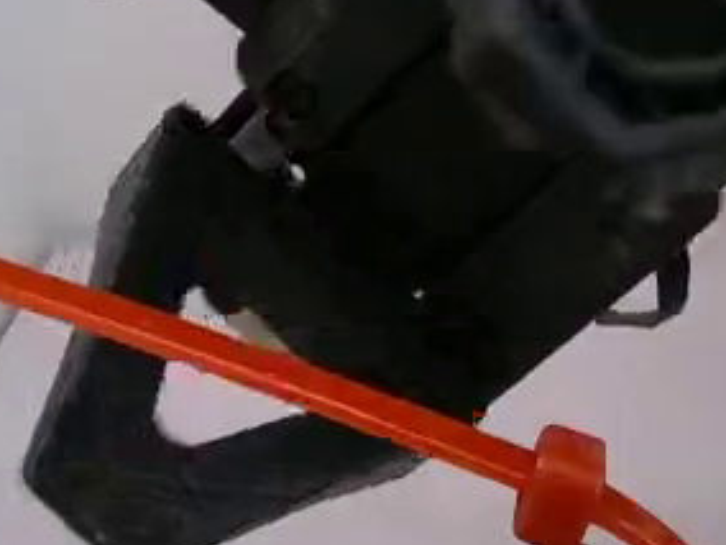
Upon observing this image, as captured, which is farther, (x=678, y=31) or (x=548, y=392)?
(x=548, y=392)

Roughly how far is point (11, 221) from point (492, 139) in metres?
0.850

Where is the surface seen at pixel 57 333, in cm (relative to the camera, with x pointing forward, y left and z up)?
(85.5, 24.1, -4.8)

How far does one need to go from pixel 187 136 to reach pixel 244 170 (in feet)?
0.033

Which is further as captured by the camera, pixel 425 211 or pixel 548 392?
pixel 548 392

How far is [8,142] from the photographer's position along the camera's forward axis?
951 mm

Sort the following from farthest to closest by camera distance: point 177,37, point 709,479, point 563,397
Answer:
point 177,37, point 563,397, point 709,479

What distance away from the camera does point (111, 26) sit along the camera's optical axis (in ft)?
2.991

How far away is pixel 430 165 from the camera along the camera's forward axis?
15.9 centimetres

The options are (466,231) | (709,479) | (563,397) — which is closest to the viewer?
(466,231)

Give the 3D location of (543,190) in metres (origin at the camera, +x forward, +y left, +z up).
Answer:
(0.151, -0.028, 0.013)

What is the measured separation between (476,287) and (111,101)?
83.8cm

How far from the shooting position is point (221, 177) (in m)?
0.153

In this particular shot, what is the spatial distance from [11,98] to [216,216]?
0.861 meters

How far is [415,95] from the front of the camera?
15.5 cm

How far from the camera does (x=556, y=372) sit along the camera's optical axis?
2.298ft

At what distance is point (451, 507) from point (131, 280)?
49.6cm

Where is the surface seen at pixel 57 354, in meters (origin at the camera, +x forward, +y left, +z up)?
(0.828, 0.233, -0.063)

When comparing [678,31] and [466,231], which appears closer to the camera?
[678,31]

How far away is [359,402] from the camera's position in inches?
3.64

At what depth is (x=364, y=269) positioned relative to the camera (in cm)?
16.4

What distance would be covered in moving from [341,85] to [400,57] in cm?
1.1

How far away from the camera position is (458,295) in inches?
6.34
